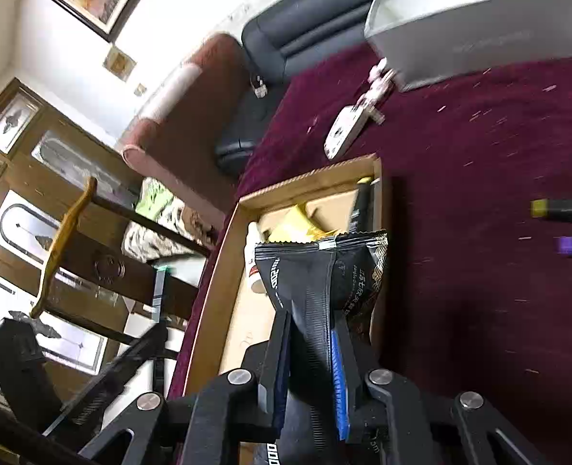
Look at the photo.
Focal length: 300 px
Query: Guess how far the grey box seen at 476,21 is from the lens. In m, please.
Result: 0.208 m
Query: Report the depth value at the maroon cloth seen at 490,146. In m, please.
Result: 0.221 m
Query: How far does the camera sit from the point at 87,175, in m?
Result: 2.515 m
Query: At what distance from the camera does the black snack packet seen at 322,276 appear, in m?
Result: 0.124 m
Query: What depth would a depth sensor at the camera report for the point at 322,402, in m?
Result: 0.098 m
